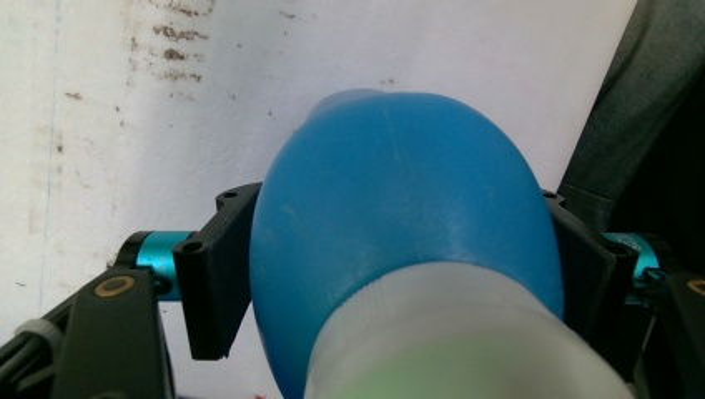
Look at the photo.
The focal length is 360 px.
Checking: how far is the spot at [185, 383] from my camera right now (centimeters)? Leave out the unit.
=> 24.8
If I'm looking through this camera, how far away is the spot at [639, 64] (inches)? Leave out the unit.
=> 11.5
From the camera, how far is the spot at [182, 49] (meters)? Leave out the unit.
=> 0.195
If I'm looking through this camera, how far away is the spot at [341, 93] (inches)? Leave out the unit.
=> 8.0
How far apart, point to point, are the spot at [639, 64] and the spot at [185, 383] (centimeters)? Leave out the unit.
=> 42.5
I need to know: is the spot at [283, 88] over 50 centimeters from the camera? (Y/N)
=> N
